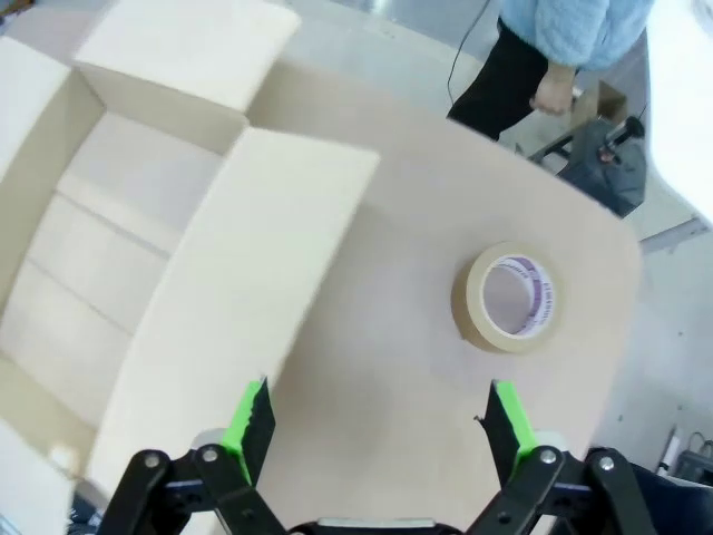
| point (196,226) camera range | 296 mm |
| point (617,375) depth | 1305 mm |
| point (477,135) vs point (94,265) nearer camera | point (94,265) |
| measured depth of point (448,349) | 398 mm |
